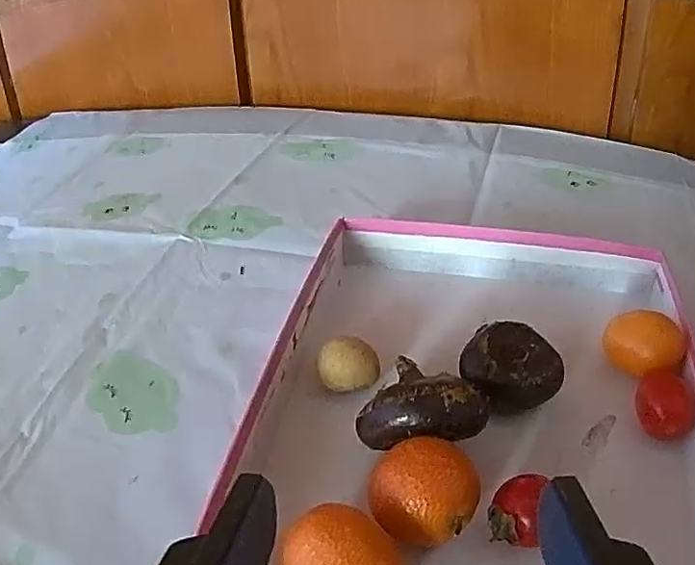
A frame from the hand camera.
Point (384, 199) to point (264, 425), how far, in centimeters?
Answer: 22.1 centimeters
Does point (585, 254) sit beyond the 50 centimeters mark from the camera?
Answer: nope
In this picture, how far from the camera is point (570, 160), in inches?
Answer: 18.3 inches
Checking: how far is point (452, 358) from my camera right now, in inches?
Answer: 11.3 inches
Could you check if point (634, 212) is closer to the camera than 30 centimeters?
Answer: nope
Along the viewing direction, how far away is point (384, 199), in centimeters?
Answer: 41.8 centimeters
